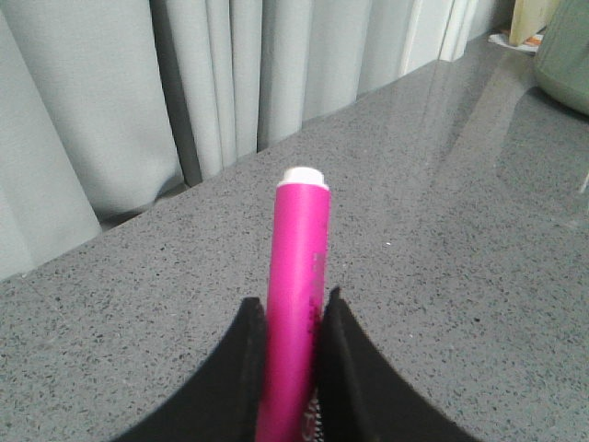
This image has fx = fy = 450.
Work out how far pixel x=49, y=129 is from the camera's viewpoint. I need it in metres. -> About 0.291 m.
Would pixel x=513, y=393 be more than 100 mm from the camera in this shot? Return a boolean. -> True
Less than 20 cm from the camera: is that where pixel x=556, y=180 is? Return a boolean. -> False
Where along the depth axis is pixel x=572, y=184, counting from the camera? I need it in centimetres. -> About 45.4 cm.
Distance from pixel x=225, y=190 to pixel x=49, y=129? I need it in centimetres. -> About 15.6 cm.
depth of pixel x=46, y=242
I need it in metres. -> About 0.318 m.
